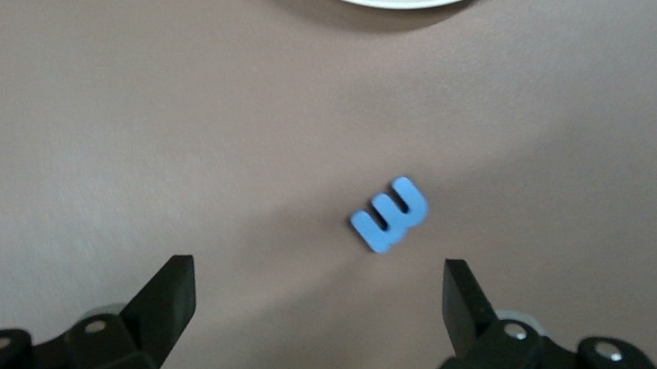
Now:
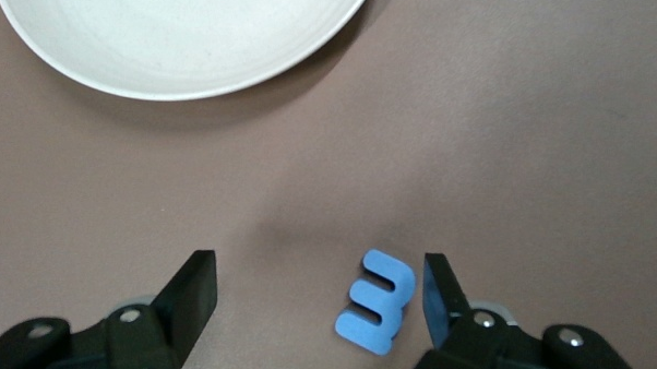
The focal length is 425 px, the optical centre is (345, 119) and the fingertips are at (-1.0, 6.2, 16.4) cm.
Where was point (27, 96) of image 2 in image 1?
out of view
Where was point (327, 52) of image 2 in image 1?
[442, 8]
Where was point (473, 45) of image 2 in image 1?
[556, 60]
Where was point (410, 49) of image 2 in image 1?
[507, 39]
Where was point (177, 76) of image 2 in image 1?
out of view
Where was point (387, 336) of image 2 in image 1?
[388, 242]
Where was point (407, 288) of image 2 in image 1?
[418, 216]
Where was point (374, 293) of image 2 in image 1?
[391, 209]
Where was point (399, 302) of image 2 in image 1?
[408, 224]
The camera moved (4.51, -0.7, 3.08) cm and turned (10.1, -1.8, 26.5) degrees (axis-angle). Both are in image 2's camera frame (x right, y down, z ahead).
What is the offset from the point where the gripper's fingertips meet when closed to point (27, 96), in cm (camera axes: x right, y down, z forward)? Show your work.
Same point in image 1: out of view, so can't triangulate
Depth ~ 21.2 cm
Right of the camera ~ -16.1 cm
Down from the camera ~ -1.1 cm
Offset = (right, down, depth) - fingertips = (-16.1, -1.1, 21.2) - (-1.0, 6.2, 16.4) = (-15.1, -7.3, 4.8) cm
Would the fingertips close on that exact spot? no
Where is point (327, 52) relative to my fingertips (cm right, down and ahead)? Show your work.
Same point in image 1: (442, 8)
Lens distortion: small
Without the rotation = (442, 8) rotated by (-10.1, 1.8, -26.5) degrees = (410, 49)
Parallax in x = 410 - 327 = 83 px
Pixels from centre = 410 - 345 = 65 px
Depth = (focal length * move right - pixels from centre * move ahead) / parallax = (425 * 4.51 - 65 * 3.08) / 83 = (1916.75 - 200.2) / 83 = 1716.55 / 83 = 20.7 cm
Right of the camera = (x - centre x) * depth / focal length = (327 - 345) * 20.7 / 425 = -0.9 cm
Down from the camera = (y - centre y) * depth / focal length = (52 - 119) * 20.7 / 425 = -3.3 cm
Offset = (right, down, depth) - fingertips = (-0.9, -3.3, 20.7) - (-1.0, 6.2, 16.4) = (0.1, -9.5, 4.3) cm
Would the fingertips close on that exact spot? no
